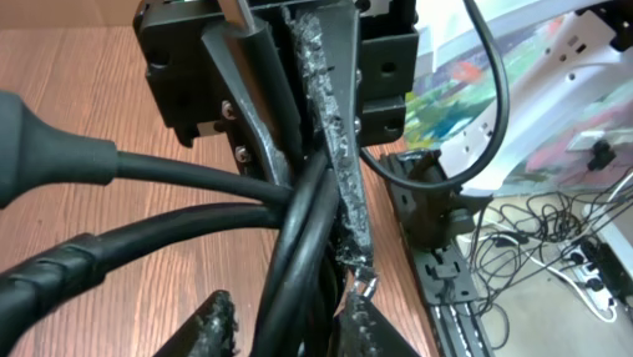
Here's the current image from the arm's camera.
Q1. depth of the spot at (496, 325)
[millimeters] Format: JSON
A1. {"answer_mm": 1481}

Q2. what is distance of the spot at (465, 36) to the camera
[millimeters] Format: JSON
A2. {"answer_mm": 266}

Q3. is the spot at (632, 211) behind the spot at (213, 58) depth-wise
Format: JSON
A3. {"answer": true}

Q4. Report the depth value at the spot at (465, 189). [millimeters] Format: JSON
A4. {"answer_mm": 436}

Q5. How far does the camera sit from the spot at (5, 254)? [millimeters] Format: JSON
A5. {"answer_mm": 523}

Q6. How far into the scene is the spot at (489, 356), counting from the camera? [millimeters] Format: JSON
A6. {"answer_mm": 500}

